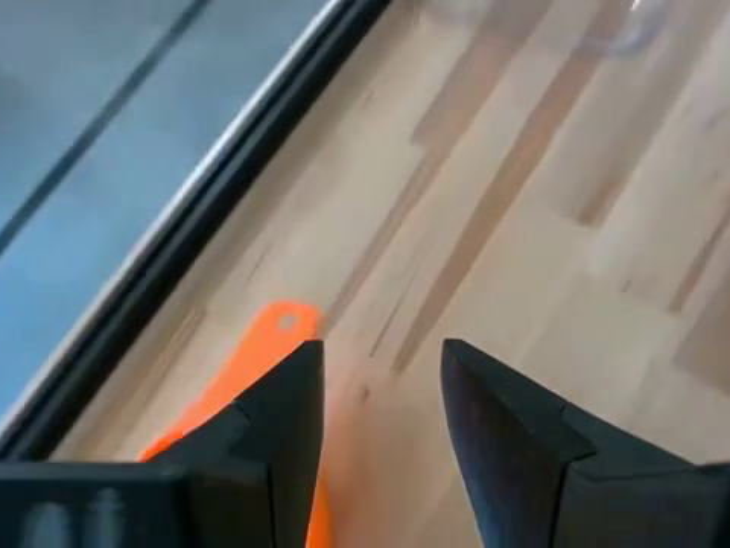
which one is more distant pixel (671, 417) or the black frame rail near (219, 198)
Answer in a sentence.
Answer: The black frame rail near (219, 198) is the more distant one.
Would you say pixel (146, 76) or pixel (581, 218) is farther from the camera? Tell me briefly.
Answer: Probably pixel (146, 76).
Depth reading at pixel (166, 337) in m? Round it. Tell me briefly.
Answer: Estimated at 0.28 m.
